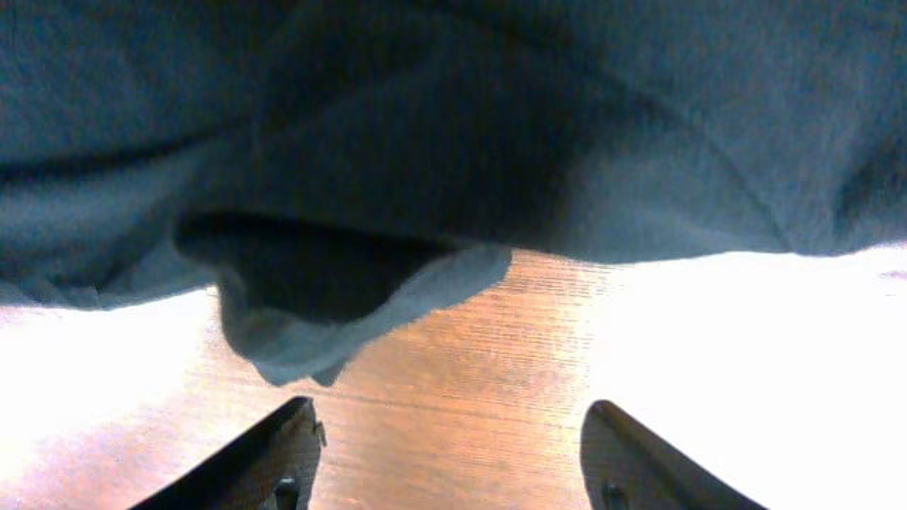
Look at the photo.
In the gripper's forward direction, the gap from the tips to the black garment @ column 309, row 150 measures 0.064 m.
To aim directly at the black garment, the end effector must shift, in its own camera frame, up.
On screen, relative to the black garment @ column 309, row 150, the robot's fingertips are lower.
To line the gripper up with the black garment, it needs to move 0.042 m to the left.
